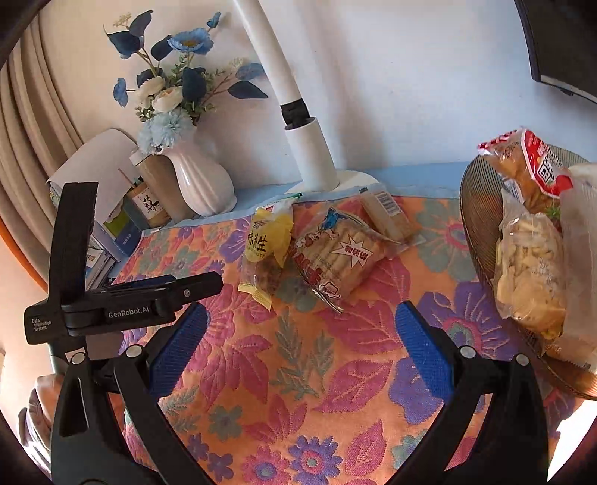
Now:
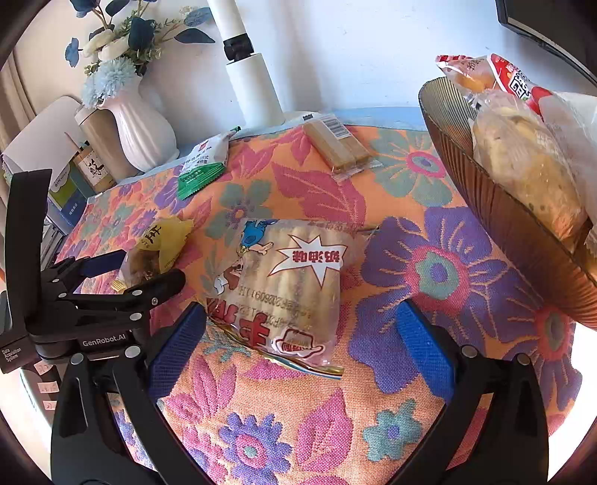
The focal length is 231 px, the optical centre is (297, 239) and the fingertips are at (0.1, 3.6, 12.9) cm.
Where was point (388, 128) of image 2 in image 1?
[432, 198]
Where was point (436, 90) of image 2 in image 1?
[475, 170]
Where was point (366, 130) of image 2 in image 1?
[413, 201]
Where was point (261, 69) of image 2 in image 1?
[317, 136]
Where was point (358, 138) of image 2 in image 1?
[406, 213]
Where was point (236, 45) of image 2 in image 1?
[293, 110]
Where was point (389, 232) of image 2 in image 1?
[426, 305]
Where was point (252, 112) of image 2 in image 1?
[309, 173]
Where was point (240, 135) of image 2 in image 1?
[301, 200]
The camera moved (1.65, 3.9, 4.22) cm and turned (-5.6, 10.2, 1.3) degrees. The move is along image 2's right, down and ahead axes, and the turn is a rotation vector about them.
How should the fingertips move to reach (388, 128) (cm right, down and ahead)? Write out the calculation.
Same point in image 1: (432, 198)
Lens distortion: too large to triangulate
Depth by eye ≈ 20.3 cm
Right of the camera ≈ 9.3 cm
Down from the camera ≈ -11.3 cm
Offset = (right, down, depth) - fingertips = (9.3, -11.3, 20.3) - (0.1, 3.6, 12.9) = (9.2, -14.9, 7.4) cm
Between the fingers? no
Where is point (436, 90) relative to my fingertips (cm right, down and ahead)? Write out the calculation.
Same point in image 1: (475, 170)
Lens distortion: too large to triangulate
Depth by eye ≈ 13.0 cm
Right of the camera ≈ 11.1 cm
Down from the camera ≈ -11.9 cm
Offset = (right, down, depth) - fingertips = (11.1, -11.9, 13.0) - (0.1, 3.6, 12.9) = (11.0, -15.5, 0.1) cm
Between the fingers? no
